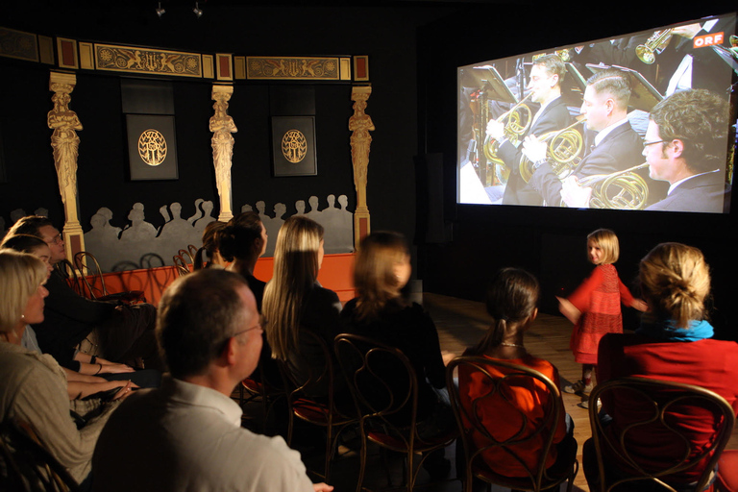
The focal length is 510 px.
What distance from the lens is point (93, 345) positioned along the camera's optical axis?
9.32ft

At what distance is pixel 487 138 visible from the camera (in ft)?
20.4

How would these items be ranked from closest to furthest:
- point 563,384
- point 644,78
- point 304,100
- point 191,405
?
point 191,405 < point 563,384 < point 644,78 < point 304,100

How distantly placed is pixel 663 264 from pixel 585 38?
14.0 feet

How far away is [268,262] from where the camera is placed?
623 cm

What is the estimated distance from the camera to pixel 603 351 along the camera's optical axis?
1.62m

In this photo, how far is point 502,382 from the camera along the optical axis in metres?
1.56

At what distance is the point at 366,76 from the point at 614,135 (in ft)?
10.8

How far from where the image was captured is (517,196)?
5.95 m

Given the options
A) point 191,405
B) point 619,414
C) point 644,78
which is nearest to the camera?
point 191,405

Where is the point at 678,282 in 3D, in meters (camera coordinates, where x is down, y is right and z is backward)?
(0.11, 0.97, -1.58)

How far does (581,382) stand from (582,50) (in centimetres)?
349

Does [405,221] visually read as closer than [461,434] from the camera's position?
No

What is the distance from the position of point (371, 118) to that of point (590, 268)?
3.46m

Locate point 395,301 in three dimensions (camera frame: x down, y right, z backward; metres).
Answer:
(0.21, 0.10, -1.89)

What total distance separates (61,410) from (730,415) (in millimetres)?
1780

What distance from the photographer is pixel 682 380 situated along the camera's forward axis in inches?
58.3

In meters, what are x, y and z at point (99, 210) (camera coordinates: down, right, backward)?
(-0.39, -2.97, -5.57)

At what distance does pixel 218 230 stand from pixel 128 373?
0.88 metres

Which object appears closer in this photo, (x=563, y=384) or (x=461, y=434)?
(x=461, y=434)

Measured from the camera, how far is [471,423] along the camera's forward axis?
166 cm

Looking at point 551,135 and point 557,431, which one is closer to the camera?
point 557,431

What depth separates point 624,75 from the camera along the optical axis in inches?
188
